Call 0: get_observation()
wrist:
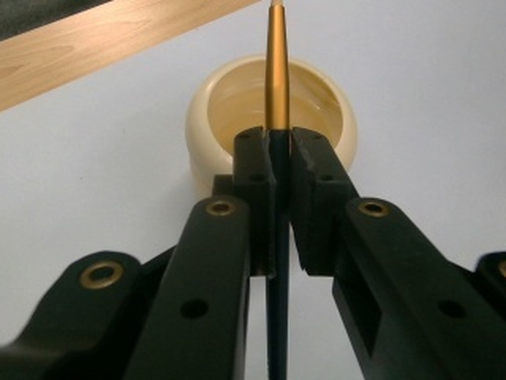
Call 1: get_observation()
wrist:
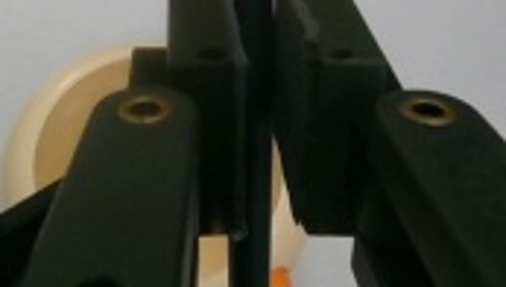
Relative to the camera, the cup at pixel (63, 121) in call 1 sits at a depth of 20.9 centimeters.
